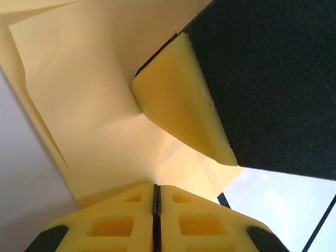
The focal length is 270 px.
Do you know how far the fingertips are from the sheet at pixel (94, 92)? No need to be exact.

4 centimetres in a straight line.

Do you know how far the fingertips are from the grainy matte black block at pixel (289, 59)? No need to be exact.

7 centimetres in a straight line.

